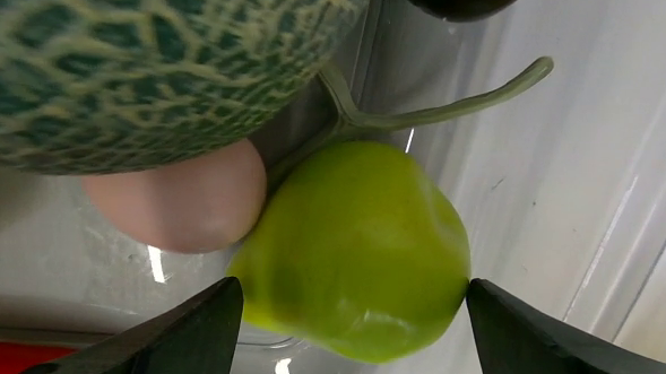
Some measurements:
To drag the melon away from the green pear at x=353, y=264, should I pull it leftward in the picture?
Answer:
yes
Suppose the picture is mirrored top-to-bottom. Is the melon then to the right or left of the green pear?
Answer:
left
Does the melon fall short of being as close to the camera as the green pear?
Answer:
no
